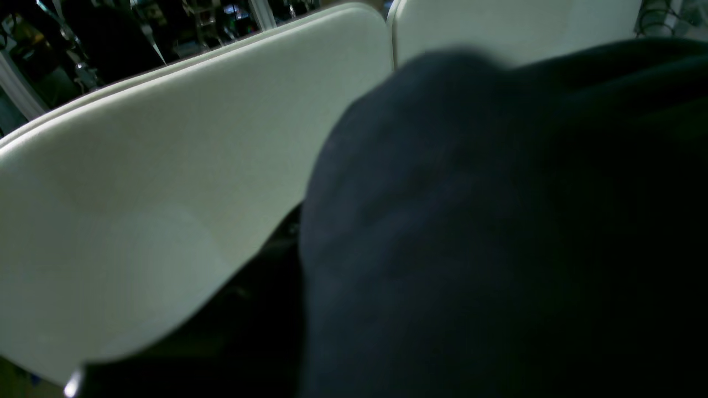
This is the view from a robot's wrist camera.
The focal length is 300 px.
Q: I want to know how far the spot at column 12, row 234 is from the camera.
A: 13.2 inches
